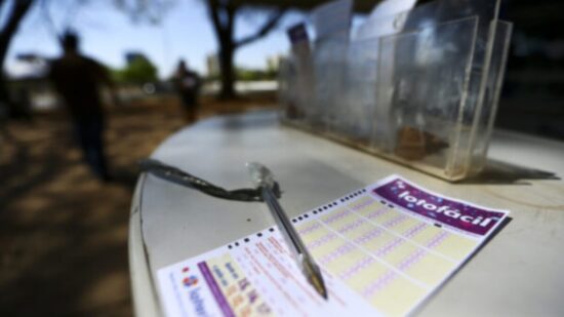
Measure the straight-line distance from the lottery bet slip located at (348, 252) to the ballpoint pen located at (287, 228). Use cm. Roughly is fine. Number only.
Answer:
4
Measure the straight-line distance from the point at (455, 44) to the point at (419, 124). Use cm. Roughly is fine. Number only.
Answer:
7
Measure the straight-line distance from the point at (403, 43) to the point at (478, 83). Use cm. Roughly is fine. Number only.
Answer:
8
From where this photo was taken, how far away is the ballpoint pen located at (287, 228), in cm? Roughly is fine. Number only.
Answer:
20
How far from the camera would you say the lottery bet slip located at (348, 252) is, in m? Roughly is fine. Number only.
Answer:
0.19
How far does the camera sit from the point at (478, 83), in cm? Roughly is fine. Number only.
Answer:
26
